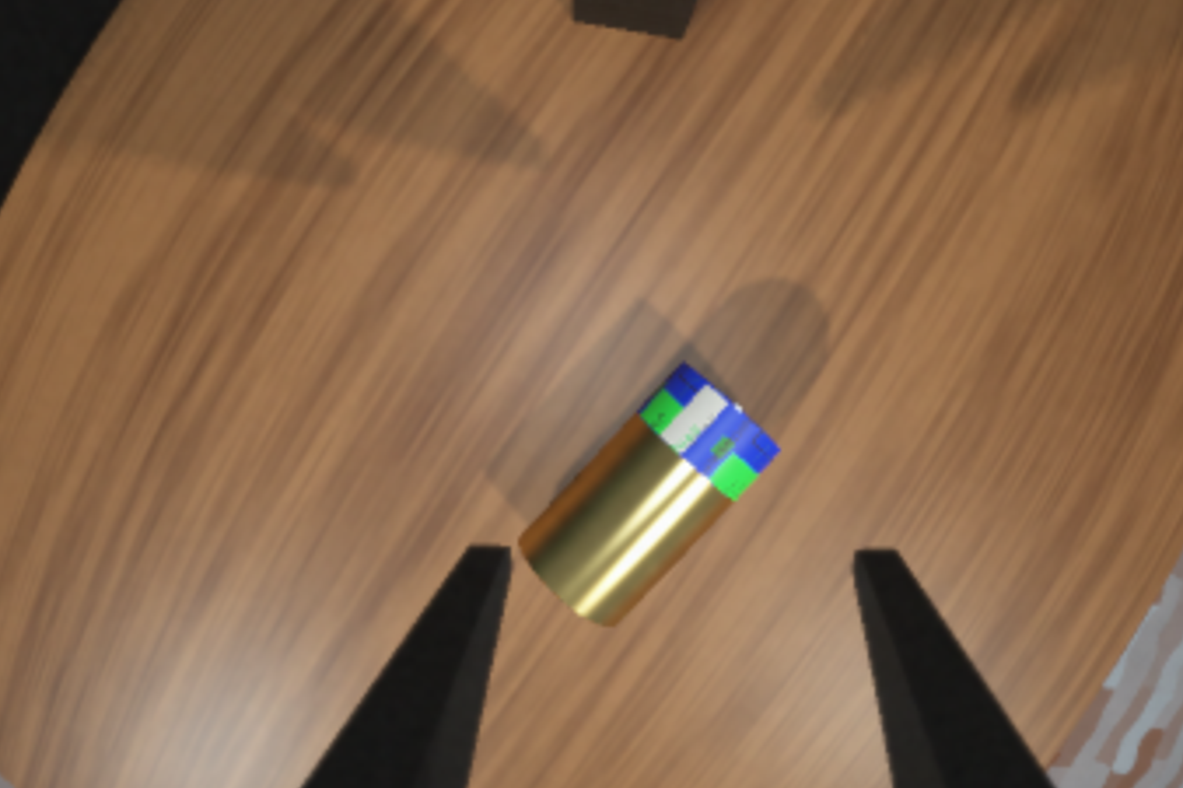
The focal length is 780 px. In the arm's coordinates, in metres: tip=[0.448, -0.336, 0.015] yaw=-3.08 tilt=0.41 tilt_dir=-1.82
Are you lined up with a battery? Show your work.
Battery: pixel (645, 499)
Going straight down, the gripper lands at: (641, 461)
Error right in the picture ≈ 0.001 m
Error up in the picture ≈ -0.008 m
Picture right, in the arm's axes = (cos(yaw), sin(yaw)) = (cos(-3.08), sin(-3.08)) = (-0.998, -0.062)
Picture up, in the arm's axes = (-sin(yaw), cos(yaw)) = (0.062, -0.998)
Move = error right × picture right + error up × picture up = 0.001 × (-0.998, -0.062) + (-0.008) × (0.062, -0.998) = (-0.001, 0.008) m
Goal = tip + move = (0.448, -0.336) + (-0.001, 0.008) = (0.447, -0.328) m
Distance to move = √((-0.001)² + 0.008²) = 0.008 m
Lined up (within 0.02 m)? 0.008 < 0.02, so yes
